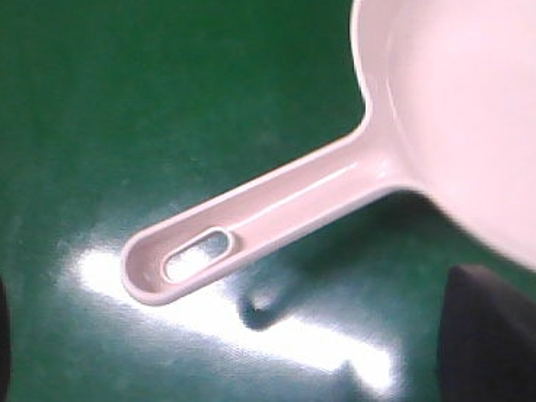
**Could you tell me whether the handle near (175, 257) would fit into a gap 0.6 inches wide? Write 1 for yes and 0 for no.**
0

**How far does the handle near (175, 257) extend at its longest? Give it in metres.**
0.120

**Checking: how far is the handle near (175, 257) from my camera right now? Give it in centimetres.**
29.6

